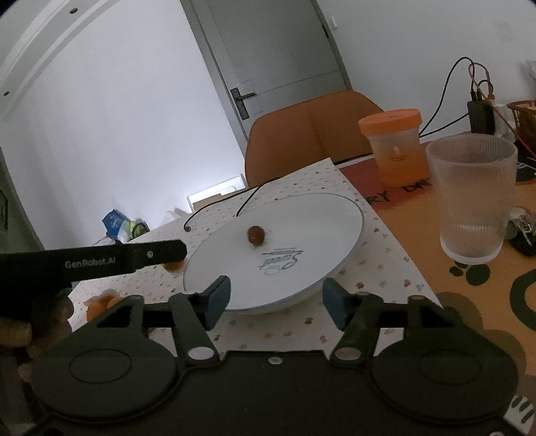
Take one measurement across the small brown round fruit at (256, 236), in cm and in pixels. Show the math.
Physical size: about 2.7 cm
Edges: (256, 225), (256, 246)
Size in pixels = 246 - 225 = 21 px
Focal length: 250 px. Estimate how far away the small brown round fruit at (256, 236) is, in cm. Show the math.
Depth = focal length * physical size / size in pixels = 250 * 2.7 / 21 = 32.1 cm
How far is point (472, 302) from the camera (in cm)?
14.1
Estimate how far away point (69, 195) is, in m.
1.766
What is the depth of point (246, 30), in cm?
132.2
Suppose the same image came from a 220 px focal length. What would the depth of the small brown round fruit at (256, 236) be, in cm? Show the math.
Depth = focal length * physical size / size in pixels = 220 * 2.7 / 21 = 28.3 cm
